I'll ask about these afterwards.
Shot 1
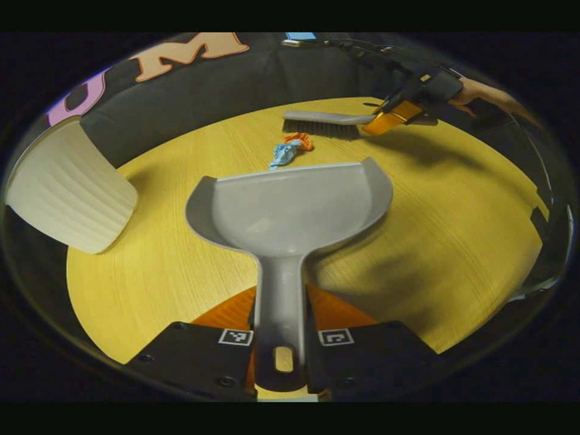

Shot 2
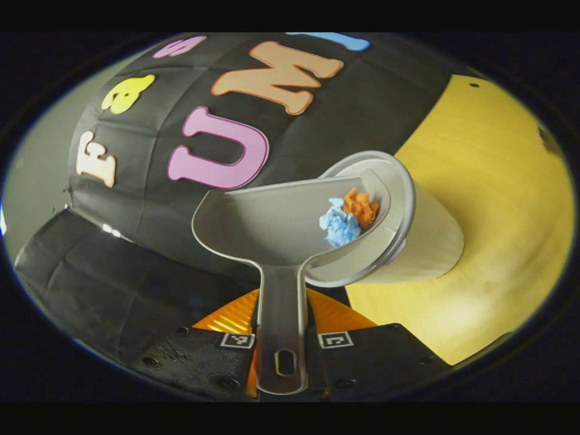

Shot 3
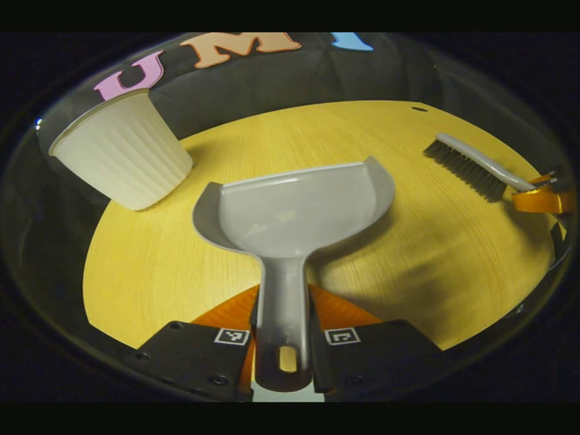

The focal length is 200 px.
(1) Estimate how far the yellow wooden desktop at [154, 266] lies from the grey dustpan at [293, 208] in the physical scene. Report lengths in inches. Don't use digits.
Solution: Seven inches.
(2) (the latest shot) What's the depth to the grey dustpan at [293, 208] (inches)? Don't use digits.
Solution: Eight inches.
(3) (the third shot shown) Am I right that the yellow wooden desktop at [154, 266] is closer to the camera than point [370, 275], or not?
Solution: No.
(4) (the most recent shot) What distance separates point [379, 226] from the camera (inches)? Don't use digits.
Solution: Seven inches.
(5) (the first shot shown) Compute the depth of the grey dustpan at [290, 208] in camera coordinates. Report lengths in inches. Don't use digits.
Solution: Eight inches.
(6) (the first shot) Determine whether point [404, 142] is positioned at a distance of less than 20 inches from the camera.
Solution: Yes.
